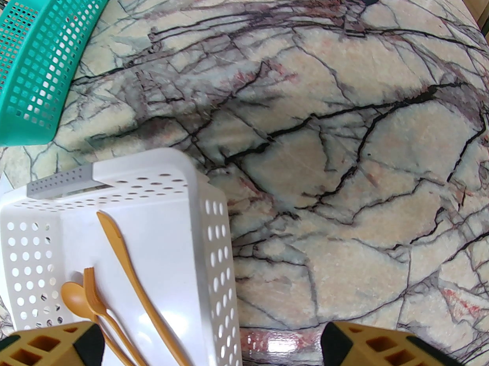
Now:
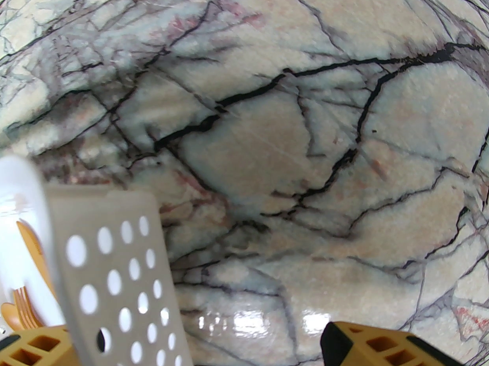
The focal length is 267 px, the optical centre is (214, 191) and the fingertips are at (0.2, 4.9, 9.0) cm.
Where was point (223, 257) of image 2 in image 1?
[268, 237]
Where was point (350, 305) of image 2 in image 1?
[355, 275]
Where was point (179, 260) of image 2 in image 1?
[237, 239]
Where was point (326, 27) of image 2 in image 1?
[339, 83]
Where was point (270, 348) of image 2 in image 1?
[298, 310]
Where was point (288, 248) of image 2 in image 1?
[312, 231]
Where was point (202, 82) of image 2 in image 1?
[258, 120]
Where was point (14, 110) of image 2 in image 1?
[98, 124]
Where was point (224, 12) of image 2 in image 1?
[272, 71]
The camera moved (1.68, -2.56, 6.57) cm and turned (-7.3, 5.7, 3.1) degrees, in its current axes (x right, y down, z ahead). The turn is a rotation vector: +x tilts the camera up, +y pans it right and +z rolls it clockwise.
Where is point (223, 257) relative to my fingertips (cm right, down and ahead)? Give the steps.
Match in image 1: (268, 237)
Lens distortion: small
Without the rotation = (268, 237) rotated by (7.3, -5.7, -3.1) degrees = (242, 200)
Parallax in y = 200 - 257 = -57 px
Pixels from centre = 200 - 191 = 9 px
Depth = (focal length * move down - pixels from centre * move ahead) / parallax = (267 * (-2.56) - 9 * 6.57) / (-57) = (-683.52 - 59.13) / (-57) = -742.65 / (-57) = 13.0 cm
Right of the camera = (x - centre x) * depth / focal length = (223 - 214) * 13.0 / 267 = 0.4 cm
Down from the camera = (y - centre y) * depth / focal length = (257 - 191) * 13.0 / 267 = 3.2 cm
Offset = (right, down, depth) - fingertips = (0.4, 3.2, 13.0) - (0.2, 4.9, 9.0) = (0.2, -1.7, 4.0) cm
Would closing now pinch that exact spot? no
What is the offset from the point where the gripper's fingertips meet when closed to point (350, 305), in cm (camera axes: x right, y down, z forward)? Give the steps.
Match in image 1: (355, 275)
Lens distortion: too large to triangulate
Estimated depth ~ 11.4 cm
Right of the camera ~ 7.1 cm
Down from the camera ~ 5.9 cm
Offset = (right, down, depth) - fingertips = (7.1, 5.9, 11.4) - (0.2, 4.9, 9.0) = (6.9, 1.0, 2.4) cm
Would closing now pinch that exact spot? no
